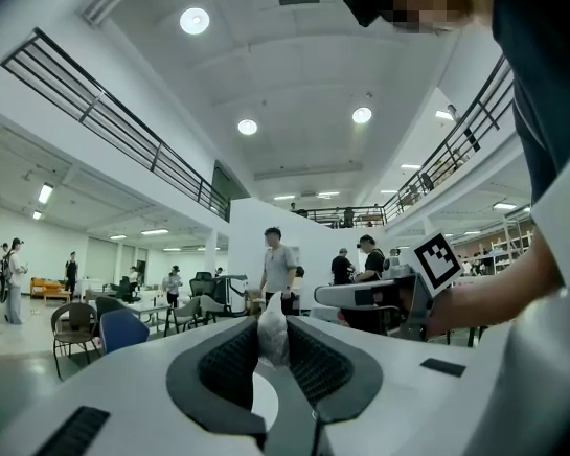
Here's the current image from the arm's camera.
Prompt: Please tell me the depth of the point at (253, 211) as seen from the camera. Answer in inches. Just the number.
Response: 207.5

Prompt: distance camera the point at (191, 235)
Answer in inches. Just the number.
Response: 200.9

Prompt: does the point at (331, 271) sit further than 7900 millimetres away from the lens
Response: no

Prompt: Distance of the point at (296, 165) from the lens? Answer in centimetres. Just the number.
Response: 731.2

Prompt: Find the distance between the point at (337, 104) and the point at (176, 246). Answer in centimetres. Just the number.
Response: 837.5

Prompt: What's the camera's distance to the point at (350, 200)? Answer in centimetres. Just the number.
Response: 996.5

